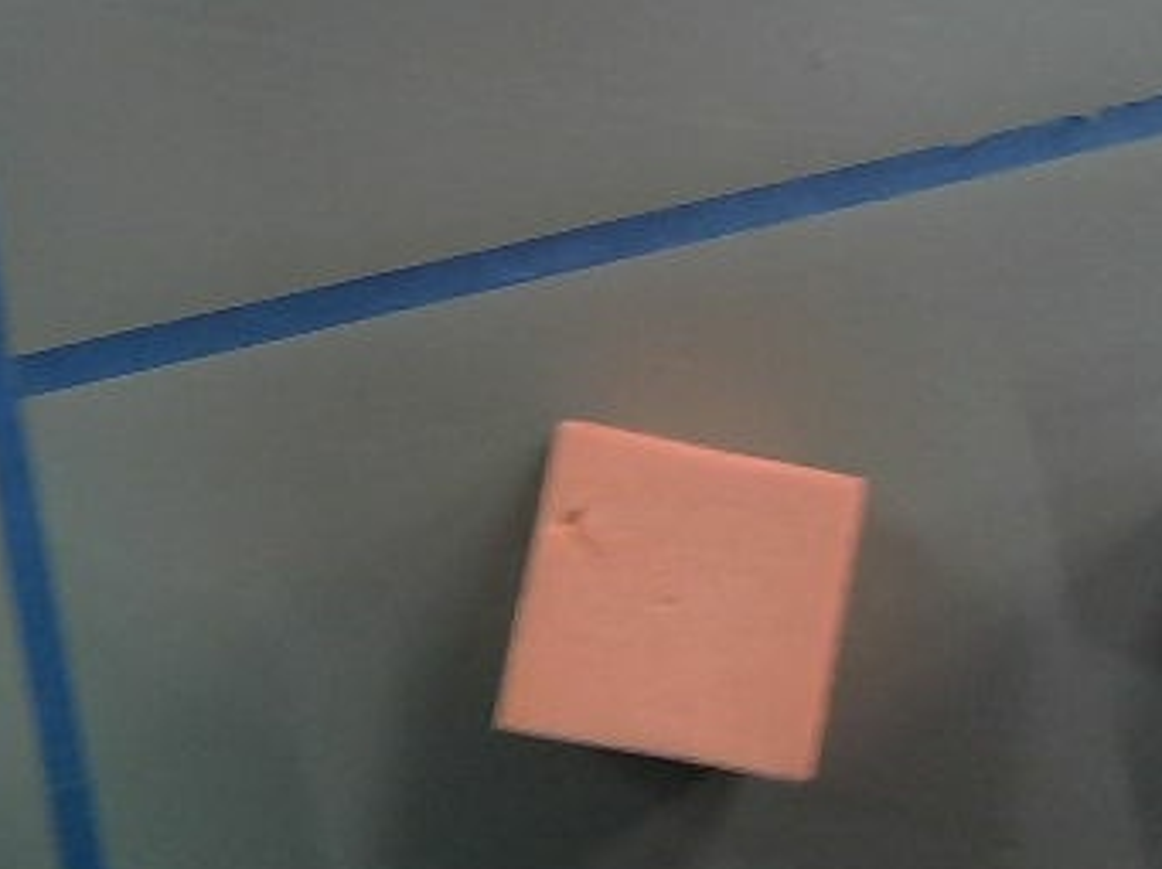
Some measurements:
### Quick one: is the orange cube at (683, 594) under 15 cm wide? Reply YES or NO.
YES

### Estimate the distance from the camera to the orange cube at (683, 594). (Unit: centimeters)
~31.5 cm

